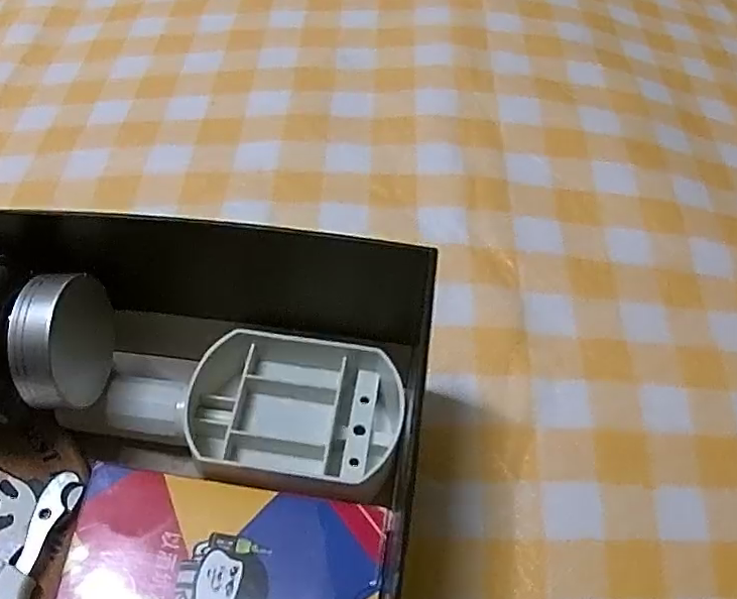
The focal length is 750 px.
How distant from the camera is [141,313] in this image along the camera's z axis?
0.779 ft

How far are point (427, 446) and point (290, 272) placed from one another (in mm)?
72

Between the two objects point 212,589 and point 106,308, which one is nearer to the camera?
point 212,589

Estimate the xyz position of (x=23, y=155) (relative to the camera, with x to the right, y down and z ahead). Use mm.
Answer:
(-162, -75, 328)

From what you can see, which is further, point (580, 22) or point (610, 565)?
point (580, 22)

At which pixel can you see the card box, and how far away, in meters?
[209,572], 0.189 meters

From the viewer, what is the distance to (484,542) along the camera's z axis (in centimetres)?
21.9

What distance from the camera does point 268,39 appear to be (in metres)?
0.381

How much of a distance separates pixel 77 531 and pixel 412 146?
0.213m

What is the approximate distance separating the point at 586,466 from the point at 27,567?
0.179 metres

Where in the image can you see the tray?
[410,330]

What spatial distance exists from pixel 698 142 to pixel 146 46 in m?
0.289

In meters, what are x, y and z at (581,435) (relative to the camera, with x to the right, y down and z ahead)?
(0.072, 0.044, 0.244)

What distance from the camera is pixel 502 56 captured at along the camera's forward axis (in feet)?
1.224

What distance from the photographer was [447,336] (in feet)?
0.871

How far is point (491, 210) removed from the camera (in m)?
0.306

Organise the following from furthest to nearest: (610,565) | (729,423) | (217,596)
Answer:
(729,423)
(610,565)
(217,596)

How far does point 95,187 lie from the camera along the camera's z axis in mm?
313

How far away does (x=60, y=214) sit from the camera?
0.210m
